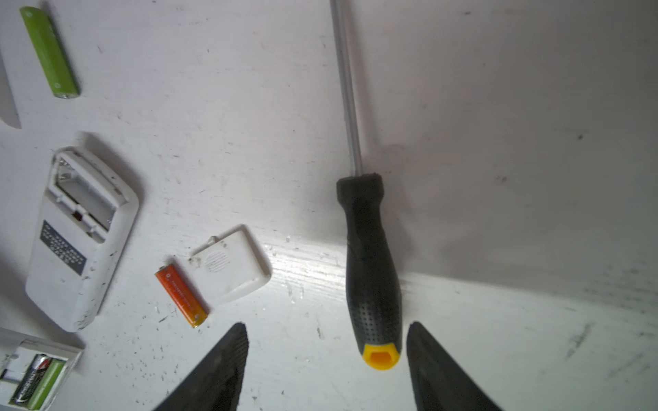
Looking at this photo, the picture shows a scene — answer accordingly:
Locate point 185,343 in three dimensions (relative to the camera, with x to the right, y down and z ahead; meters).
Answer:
(-0.106, 0.098, 0.171)

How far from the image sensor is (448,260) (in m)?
0.113

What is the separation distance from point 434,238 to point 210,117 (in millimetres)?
127

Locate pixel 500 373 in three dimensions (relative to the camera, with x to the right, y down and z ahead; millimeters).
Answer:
(90, 84, 120)

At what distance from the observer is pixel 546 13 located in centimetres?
8.3

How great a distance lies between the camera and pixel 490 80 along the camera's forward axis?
91 millimetres

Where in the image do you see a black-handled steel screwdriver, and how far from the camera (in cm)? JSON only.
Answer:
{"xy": [372, 271], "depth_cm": 10.1}

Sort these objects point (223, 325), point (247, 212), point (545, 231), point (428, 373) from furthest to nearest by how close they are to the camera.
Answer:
1. point (223, 325)
2. point (247, 212)
3. point (545, 231)
4. point (428, 373)

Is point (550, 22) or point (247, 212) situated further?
point (247, 212)

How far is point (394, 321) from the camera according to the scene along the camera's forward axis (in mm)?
105

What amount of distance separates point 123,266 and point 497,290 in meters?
0.236

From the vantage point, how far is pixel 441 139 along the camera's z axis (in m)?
0.100

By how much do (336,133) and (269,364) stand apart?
0.487ft

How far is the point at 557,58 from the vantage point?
0.280ft

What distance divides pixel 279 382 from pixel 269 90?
17.3 centimetres

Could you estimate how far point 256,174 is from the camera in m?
0.123

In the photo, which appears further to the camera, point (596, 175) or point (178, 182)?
point (178, 182)

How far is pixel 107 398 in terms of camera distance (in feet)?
0.702
